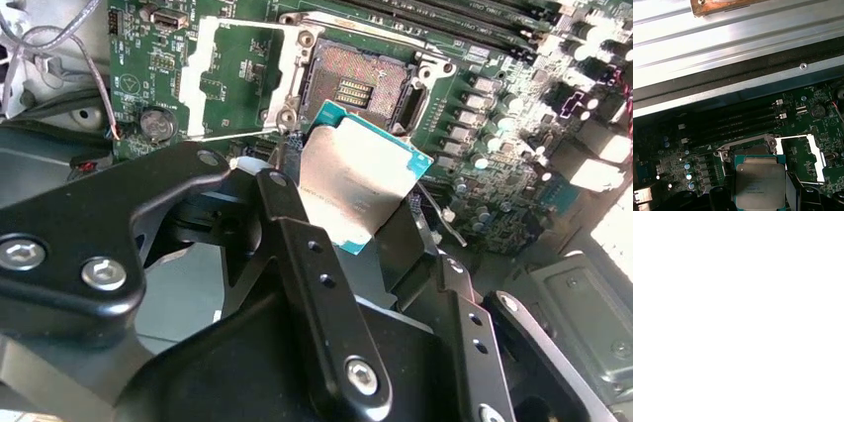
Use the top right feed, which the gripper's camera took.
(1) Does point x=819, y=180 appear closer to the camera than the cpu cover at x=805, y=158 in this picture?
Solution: Yes.
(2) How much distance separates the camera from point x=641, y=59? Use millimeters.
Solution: It's 303 millimeters away.
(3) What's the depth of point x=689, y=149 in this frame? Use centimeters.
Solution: That's 26.1 centimeters.
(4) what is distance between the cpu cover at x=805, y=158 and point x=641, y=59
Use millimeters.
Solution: Roughly 310 millimeters.
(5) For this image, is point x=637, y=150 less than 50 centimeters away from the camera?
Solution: Yes.
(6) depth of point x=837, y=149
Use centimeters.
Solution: 24.5 centimeters or so.
